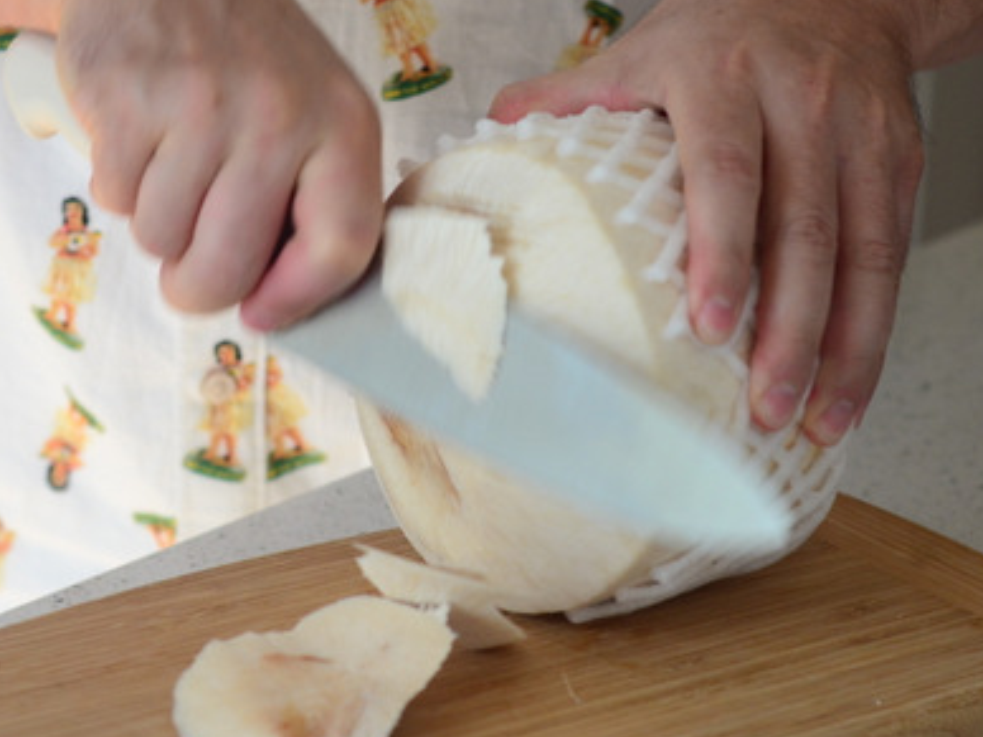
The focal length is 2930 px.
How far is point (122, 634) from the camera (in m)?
0.843
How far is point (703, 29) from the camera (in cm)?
87.8
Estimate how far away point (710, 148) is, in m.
0.835
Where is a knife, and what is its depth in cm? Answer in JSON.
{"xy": [520, 406], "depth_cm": 81.3}
